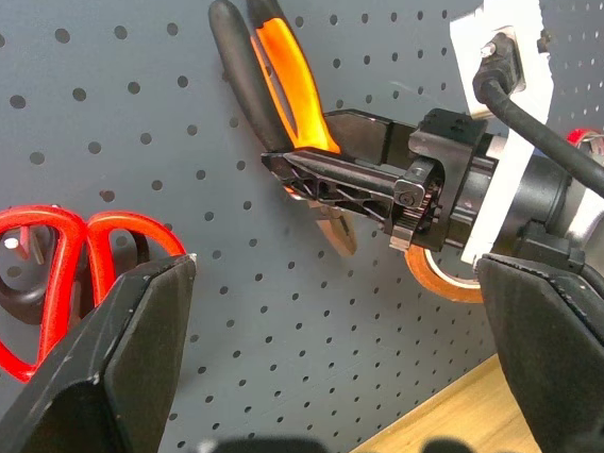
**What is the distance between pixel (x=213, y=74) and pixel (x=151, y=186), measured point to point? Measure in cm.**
It comes to 6.5 centimeters.

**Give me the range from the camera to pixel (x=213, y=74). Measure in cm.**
About 21.5 centimeters from the camera.

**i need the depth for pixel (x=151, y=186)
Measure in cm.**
Depth: 21.5 centimeters.

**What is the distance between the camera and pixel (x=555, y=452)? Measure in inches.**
2.9 inches, roughly.

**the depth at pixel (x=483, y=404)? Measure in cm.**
About 40.1 centimeters from the camera.

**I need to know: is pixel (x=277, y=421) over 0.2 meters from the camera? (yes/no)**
Yes

